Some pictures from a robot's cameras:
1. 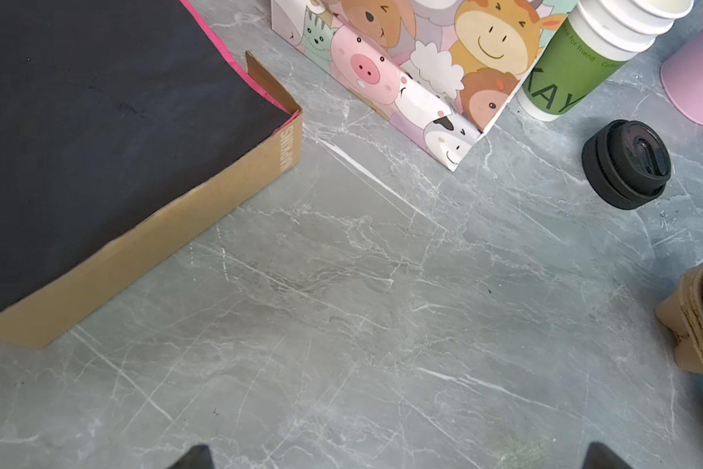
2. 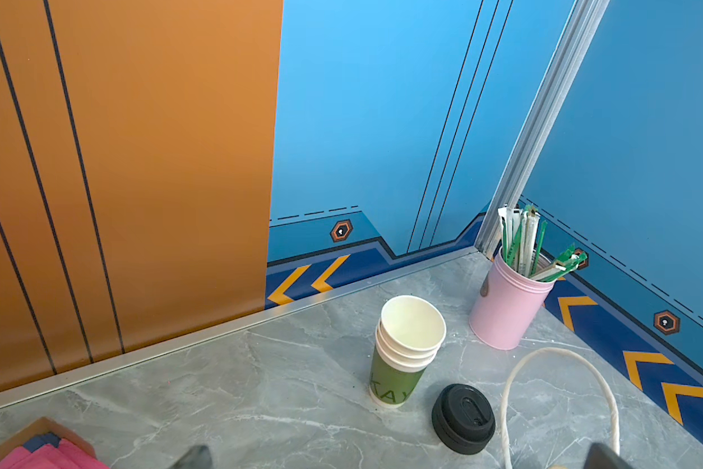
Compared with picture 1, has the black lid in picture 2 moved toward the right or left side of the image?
left
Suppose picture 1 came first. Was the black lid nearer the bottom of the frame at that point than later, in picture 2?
no
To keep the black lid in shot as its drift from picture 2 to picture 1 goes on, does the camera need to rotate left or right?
right
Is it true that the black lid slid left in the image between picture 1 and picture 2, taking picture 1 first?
yes
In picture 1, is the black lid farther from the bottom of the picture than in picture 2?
yes
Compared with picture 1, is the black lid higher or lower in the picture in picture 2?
lower
